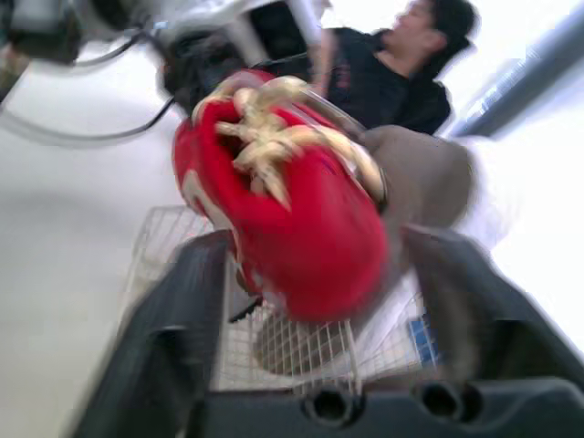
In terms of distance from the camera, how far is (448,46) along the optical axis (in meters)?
0.91

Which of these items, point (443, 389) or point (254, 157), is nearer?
point (443, 389)

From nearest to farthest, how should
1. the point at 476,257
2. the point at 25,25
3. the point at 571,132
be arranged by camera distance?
the point at 476,257
the point at 25,25
the point at 571,132

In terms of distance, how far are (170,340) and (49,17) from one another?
271 millimetres

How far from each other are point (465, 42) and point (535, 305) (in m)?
1.04

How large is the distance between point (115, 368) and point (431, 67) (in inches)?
41.03

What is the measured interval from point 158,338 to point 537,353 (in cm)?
7.0

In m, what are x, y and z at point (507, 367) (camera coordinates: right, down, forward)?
(0.042, 0.029, 0.068)

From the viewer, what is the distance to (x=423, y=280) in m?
0.09

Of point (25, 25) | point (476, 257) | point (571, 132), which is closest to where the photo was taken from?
point (476, 257)

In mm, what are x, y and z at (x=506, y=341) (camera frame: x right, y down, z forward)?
(41, 24, 67)

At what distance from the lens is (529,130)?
36.51 inches

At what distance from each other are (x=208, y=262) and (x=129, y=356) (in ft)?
0.08

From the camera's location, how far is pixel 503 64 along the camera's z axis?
3.170ft

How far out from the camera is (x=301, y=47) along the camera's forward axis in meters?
0.21

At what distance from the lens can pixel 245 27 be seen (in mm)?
207

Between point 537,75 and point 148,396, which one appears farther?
point 537,75

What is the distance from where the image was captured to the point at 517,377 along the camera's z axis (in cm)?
6.6

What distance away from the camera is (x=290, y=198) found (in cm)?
10.2

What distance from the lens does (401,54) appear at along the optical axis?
940 mm

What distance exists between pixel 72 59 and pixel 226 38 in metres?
0.13

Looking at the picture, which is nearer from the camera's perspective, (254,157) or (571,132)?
(254,157)

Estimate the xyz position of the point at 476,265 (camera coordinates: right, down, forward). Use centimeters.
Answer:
(3.9, 1.0, 7.5)
